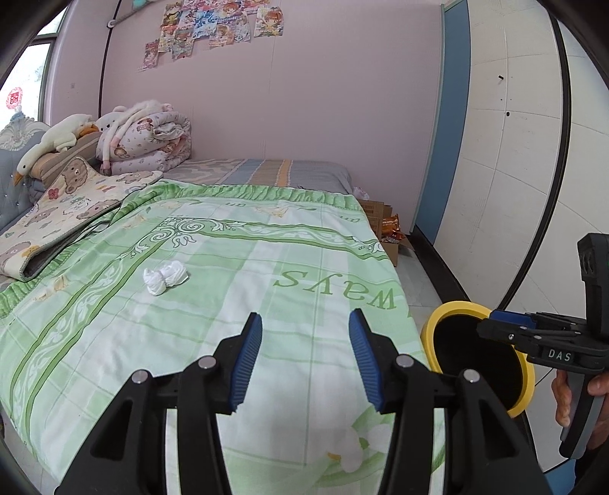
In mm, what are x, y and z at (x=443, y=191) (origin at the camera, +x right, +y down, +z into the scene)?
(906, -442, 1291)

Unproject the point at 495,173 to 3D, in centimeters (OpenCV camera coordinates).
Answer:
(89.9, -40.5, 77.7)

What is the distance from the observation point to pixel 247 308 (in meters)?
0.34

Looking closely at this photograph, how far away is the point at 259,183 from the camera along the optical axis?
3.236 ft

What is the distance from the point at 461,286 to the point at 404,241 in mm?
626

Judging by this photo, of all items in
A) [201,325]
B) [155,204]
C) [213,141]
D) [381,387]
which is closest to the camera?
[381,387]

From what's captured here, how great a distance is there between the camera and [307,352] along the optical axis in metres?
0.28

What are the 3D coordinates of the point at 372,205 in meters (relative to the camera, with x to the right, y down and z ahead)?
(0.427, -0.341, 1.423)

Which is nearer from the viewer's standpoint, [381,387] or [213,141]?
[381,387]

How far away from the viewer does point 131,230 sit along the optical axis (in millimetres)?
545

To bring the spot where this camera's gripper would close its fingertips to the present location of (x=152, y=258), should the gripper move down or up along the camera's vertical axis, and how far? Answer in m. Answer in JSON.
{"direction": "up", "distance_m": 0.037}

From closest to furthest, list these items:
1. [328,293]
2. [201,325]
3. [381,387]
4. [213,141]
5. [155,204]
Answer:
[381,387], [201,325], [328,293], [155,204], [213,141]

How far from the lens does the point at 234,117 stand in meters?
1.43

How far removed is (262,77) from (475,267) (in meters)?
1.78

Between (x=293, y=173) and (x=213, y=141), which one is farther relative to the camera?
(x=213, y=141)

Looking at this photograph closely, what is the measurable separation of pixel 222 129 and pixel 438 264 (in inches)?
70.17

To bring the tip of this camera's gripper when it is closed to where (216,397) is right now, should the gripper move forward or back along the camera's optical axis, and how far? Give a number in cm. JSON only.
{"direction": "back", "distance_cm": 6.9}

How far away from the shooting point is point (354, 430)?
19.4 centimetres

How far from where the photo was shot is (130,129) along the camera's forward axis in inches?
37.49

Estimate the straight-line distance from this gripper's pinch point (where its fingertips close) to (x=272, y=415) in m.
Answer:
0.15

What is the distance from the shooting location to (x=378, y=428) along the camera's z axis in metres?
0.20

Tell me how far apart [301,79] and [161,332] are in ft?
5.48

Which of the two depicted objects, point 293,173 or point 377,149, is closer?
point 293,173

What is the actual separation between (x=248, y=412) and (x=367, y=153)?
66.27 inches

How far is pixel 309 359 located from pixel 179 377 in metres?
0.22

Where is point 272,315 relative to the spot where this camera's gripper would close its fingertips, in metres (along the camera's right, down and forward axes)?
(-0.047, 0.048, 0.205)

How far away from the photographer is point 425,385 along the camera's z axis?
0.06m
